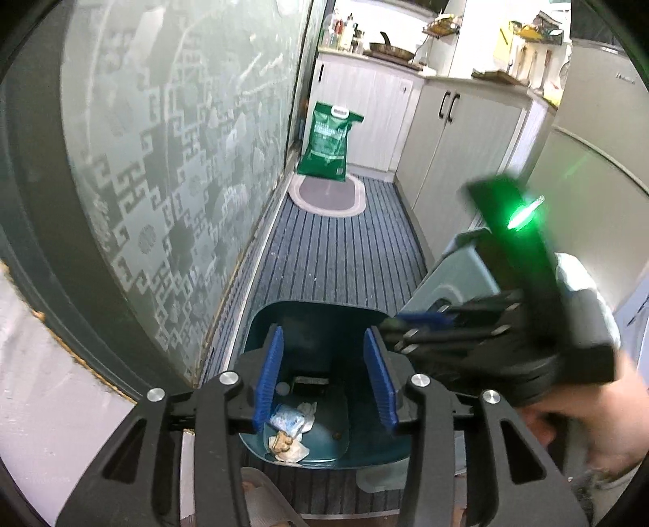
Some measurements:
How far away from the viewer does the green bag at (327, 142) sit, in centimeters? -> About 120.7 cm from the camera.
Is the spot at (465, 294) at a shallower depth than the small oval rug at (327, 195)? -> yes
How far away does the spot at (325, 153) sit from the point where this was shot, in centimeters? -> The spot at (325, 153) sits about 122.8 cm away.
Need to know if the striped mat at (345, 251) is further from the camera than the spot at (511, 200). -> yes
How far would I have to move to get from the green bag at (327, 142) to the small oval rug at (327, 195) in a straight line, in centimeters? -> Estimated: 31.3 cm.
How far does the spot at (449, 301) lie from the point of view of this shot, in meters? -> The depth is 0.289 m.
